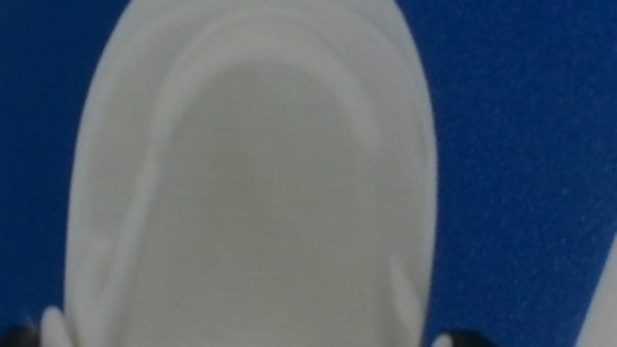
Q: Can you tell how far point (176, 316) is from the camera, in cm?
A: The distance between the lens and point (176, 316) is 13.0 cm.
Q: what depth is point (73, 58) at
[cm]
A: Measured from the camera, point (73, 58) is 13.4 cm away.
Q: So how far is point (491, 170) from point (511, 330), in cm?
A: In the real scene, point (491, 170) and point (511, 330) are separated by 2.6 cm, point to point.
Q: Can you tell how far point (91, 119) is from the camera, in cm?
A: The depth of point (91, 119) is 13.4 cm.
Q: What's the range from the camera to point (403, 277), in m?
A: Measured from the camera, point (403, 277) is 0.144 m away.
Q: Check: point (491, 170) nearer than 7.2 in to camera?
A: Yes
